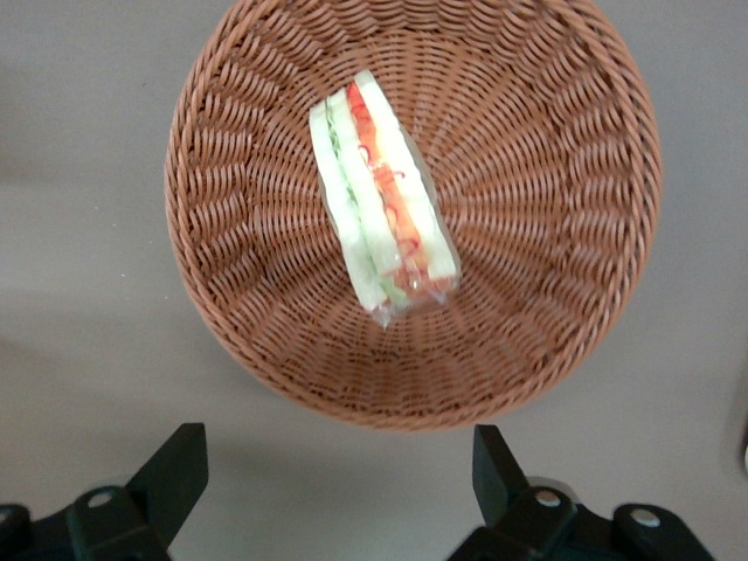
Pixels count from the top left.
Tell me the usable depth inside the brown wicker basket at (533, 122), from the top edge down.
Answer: 4.4 cm
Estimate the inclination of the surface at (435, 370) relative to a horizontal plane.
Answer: 57 degrees
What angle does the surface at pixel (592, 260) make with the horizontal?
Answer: 62 degrees
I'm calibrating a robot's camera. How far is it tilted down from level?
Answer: 76 degrees
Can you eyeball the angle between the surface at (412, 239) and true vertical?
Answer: 54 degrees
